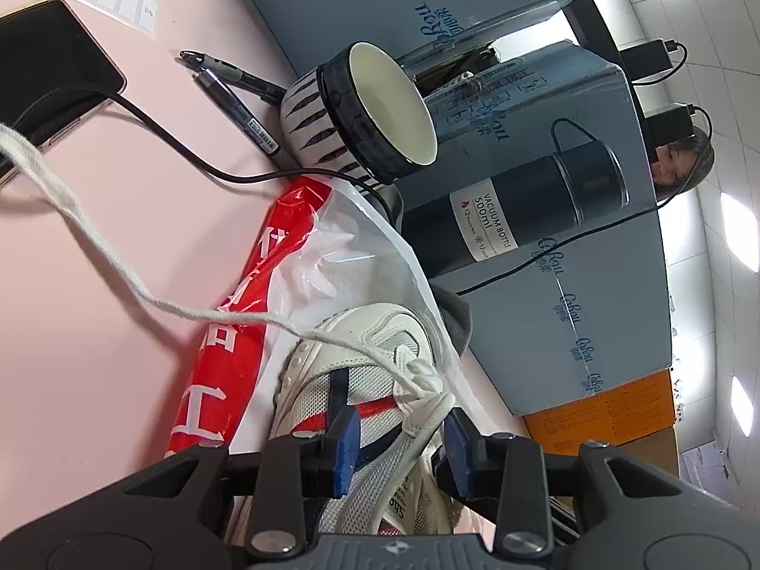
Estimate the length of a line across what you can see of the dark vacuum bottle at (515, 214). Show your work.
Actual size ≈ 6.5 cm
Edges: (500, 173), (527, 244)
Size in pixels = √((527 − 500)² + (244 − 173)²) = 76 px
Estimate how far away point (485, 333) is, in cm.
54.5
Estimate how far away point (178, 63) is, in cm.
20.6
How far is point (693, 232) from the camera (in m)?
3.738
